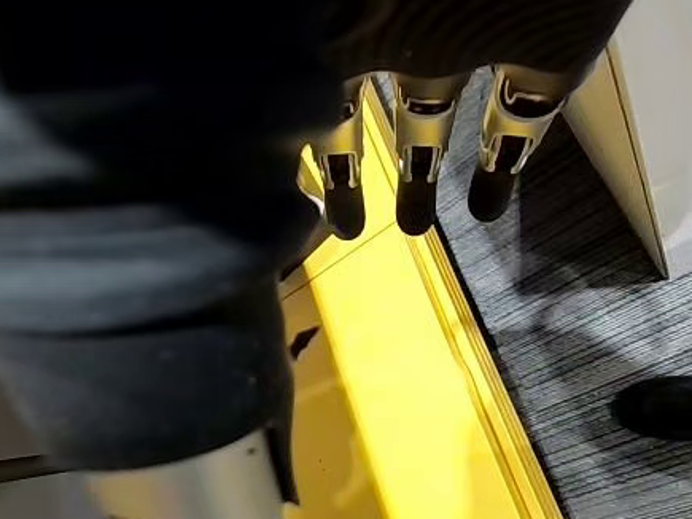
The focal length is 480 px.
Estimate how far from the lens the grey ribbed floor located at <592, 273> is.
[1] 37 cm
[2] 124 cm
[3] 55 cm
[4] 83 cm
[3]
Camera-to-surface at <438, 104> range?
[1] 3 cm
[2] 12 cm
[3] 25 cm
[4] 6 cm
[2]
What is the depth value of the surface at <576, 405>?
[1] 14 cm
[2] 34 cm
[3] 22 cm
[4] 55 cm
[4]
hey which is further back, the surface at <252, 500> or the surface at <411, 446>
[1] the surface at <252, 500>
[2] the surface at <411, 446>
[2]
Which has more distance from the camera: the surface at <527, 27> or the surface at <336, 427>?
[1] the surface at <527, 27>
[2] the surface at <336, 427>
[2]
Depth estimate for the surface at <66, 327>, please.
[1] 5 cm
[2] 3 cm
[1]
